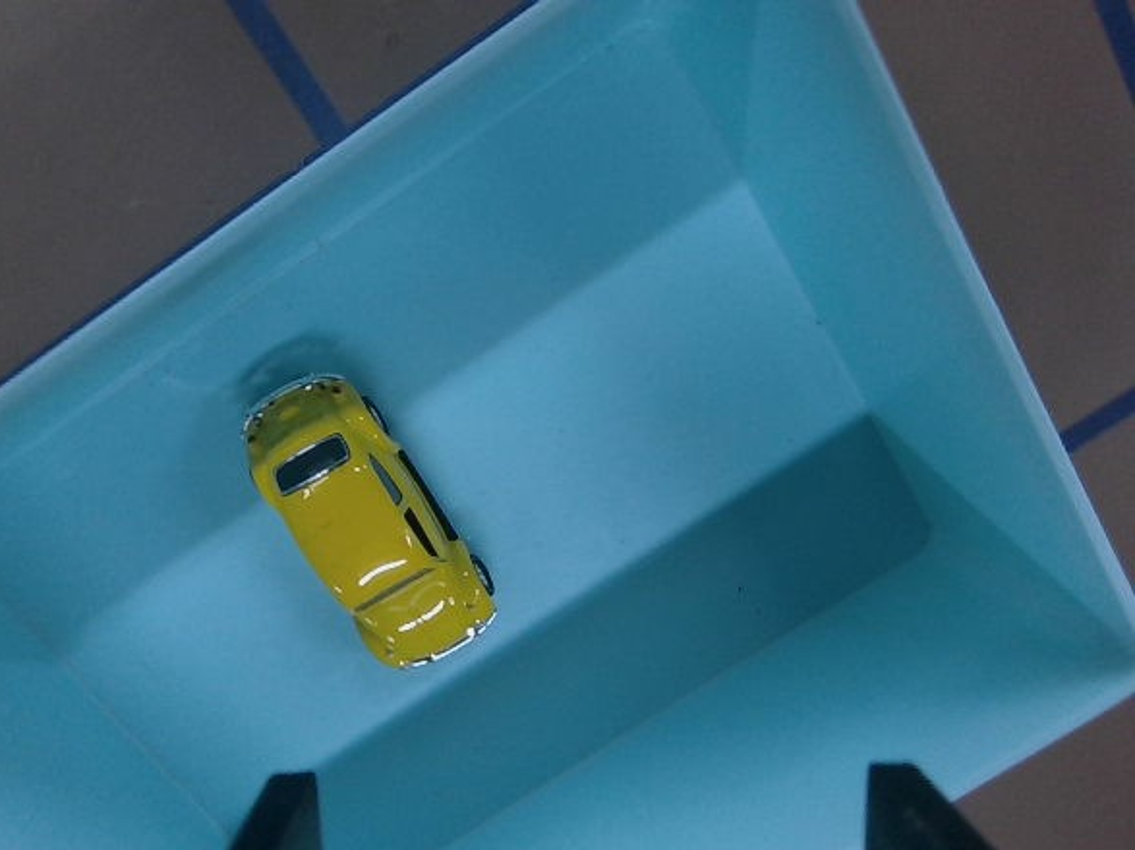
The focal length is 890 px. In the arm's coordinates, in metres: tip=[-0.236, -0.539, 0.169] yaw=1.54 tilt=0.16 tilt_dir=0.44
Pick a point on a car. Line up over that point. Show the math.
Car: at (364, 516)
Where the gripper would land: (521, 522)
Error right in the image ≈ -0.050 m
Error up in the image ≈ 0.015 m
Image right, in the arm's axes = (cos(yaw), sin(yaw)) = (cos(1.54), sin(1.54)) = (0.031, 1.000)
Image up, in the arm's axes = (-sin(yaw), cos(yaw)) = (-1.000, 0.031)
Move = error right × image right + error up × image up = -0.050 × (0.031, 1.000) + 0.015 × (-1.000, 0.031) = (-0.017, -0.050) m
Target = tip + move = (-0.236, -0.539) + (-0.017, -0.050) = (-0.253, -0.589) m
Length of the move = √((-0.017)² + (-0.050)²) = 0.053 m
Lined up before the move (within 0.02 m)? 0.053 ≥ 0.02, so no
